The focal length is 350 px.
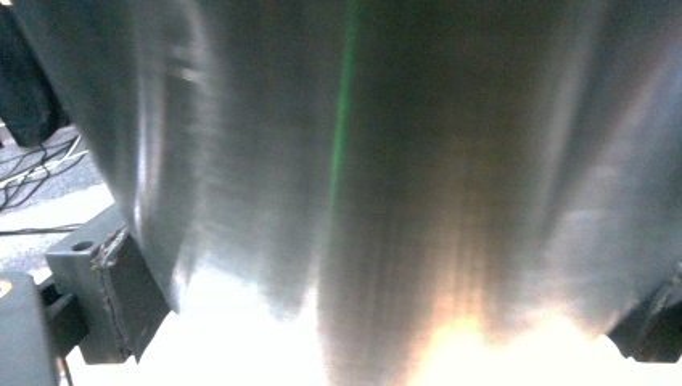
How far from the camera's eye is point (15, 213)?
1407mm

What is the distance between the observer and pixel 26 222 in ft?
4.471

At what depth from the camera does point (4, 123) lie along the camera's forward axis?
155.9 cm

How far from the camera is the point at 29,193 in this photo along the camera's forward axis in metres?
1.488

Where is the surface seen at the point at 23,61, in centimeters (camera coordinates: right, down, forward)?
(-139.2, -57.6, 152.1)

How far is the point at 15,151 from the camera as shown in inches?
66.38

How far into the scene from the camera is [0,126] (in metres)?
1.623

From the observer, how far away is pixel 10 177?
1537 millimetres

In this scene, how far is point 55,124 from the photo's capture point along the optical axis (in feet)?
5.671

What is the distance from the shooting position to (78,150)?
5.617ft
